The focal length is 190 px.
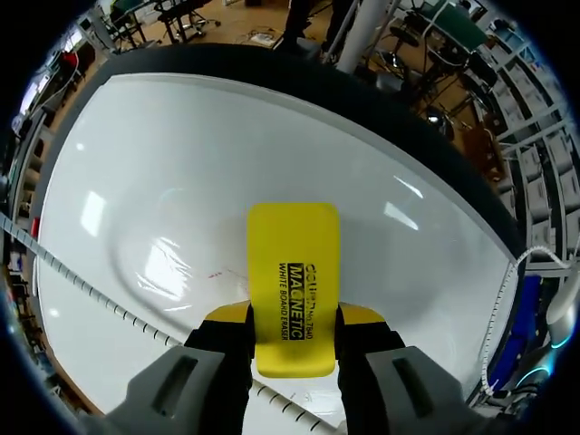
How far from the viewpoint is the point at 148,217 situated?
0.119 metres

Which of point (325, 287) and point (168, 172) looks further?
point (168, 172)

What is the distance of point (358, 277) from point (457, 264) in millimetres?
126

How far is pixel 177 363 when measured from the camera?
0.041 metres

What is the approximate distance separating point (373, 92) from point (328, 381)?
283mm

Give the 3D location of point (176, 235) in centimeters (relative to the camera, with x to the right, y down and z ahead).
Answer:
(-8.7, 1.0, 12.1)

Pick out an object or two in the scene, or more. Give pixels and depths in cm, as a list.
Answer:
- eraser (294, 280): 8.9 cm
- whiteboard (181, 154): 12.8 cm

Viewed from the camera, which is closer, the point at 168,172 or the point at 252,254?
the point at 252,254

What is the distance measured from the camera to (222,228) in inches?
4.94

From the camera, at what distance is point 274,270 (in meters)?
0.089

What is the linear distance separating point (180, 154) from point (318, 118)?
0.118m

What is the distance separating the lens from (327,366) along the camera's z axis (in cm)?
8.4

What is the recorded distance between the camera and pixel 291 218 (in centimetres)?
9.2

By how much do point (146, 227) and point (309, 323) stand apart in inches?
5.40

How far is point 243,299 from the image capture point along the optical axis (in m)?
0.121

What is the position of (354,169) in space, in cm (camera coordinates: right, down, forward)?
(4.7, -4.1, 14.2)

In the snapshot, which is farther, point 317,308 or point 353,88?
point 353,88

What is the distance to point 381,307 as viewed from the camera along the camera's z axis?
0.427ft
